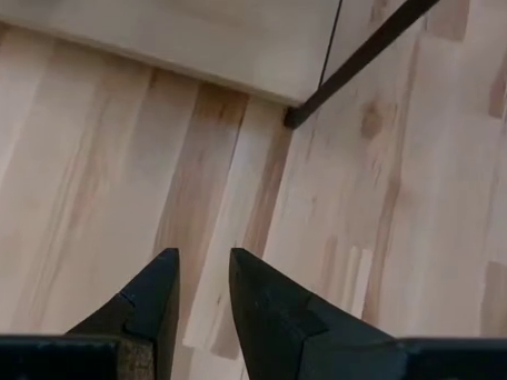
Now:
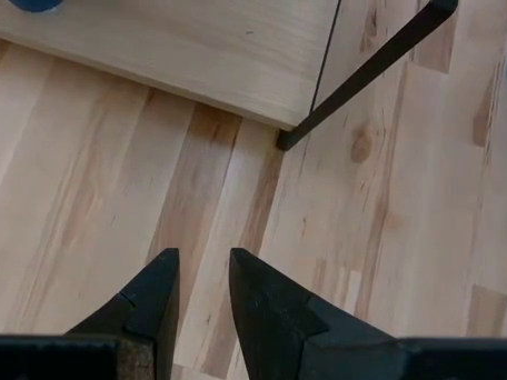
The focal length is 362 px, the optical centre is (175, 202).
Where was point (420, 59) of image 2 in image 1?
[433, 28]
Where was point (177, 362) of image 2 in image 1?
[186, 344]
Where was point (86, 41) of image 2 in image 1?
[86, 21]
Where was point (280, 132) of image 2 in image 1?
[288, 110]
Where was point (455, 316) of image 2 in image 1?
[470, 294]
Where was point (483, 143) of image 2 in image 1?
[500, 115]
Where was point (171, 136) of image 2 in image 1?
[176, 117]
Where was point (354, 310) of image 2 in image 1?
[365, 290]
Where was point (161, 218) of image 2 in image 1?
[168, 200]
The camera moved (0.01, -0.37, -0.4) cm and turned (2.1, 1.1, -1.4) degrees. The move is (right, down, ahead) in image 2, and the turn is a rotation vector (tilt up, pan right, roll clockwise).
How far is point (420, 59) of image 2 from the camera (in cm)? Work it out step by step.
Same point in image 1: (433, 28)
Lens distortion: small
Corrected for the turn = (433, 28) rotated by (-2.1, -1.1, 1.4) degrees = (422, 52)
Shift in y = 52 − 59 = -7 px, too small to triangulate
Depth by eye ≈ 34.2 cm
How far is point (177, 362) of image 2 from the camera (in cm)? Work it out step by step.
Same point in image 1: (186, 344)
Lens distortion: small
Corrected for the turn = (186, 344) rotated by (-2.1, -1.1, 1.4) degrees = (175, 360)
Shift in x = 175 − 177 = -2 px, too small to triangulate
Depth by eye ≈ 27.8 cm
